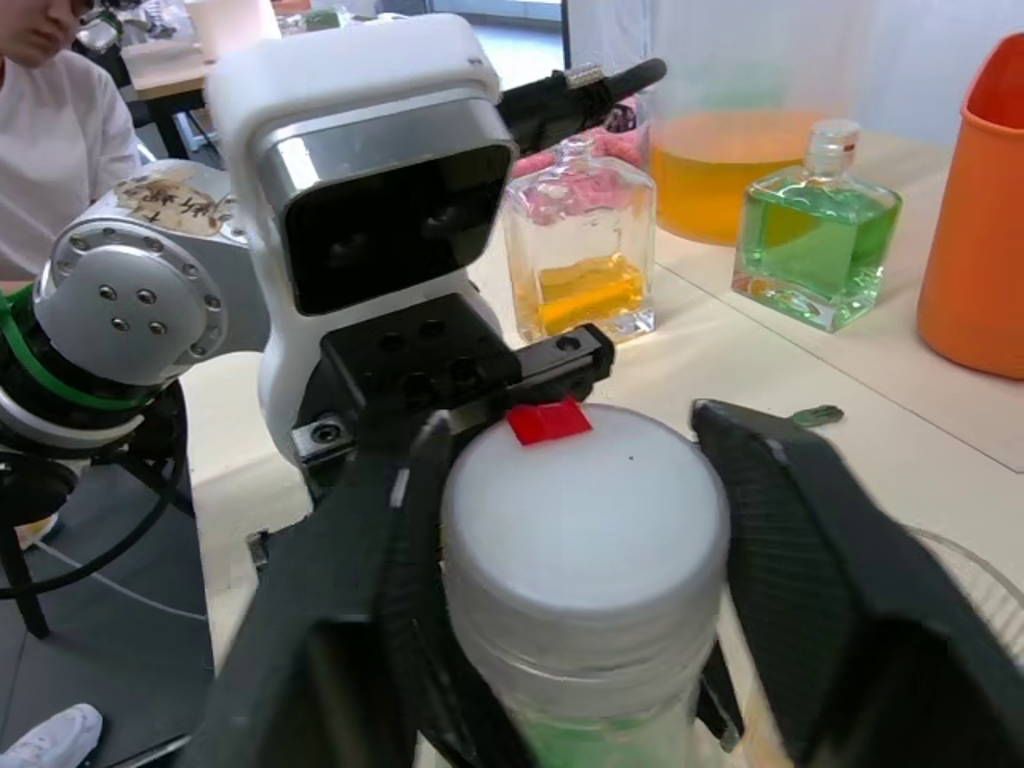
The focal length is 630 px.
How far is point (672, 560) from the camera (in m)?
0.076
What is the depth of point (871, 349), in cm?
41.0
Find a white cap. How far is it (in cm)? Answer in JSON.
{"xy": [588, 540], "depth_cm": 8.2}
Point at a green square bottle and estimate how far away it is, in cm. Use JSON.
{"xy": [816, 231], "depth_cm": 40.6}
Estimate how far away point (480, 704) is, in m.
0.099
